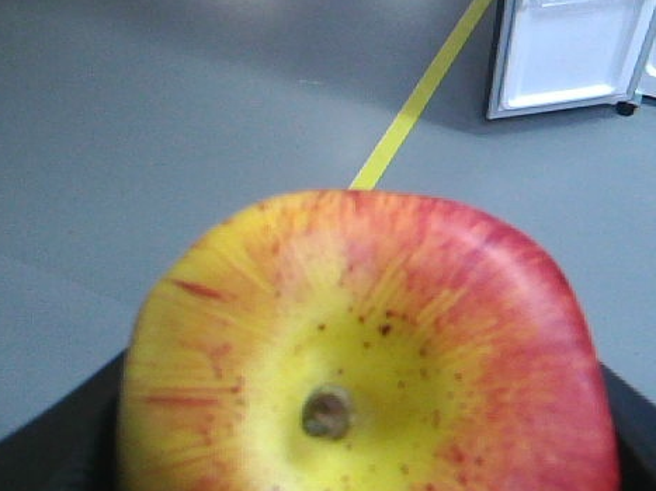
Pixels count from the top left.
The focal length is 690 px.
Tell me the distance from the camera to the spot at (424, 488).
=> 0.08 m
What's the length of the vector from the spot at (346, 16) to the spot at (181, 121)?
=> 0.66 m
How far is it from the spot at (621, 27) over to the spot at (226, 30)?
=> 1.17 m
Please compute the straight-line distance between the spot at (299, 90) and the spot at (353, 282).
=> 1.90 m
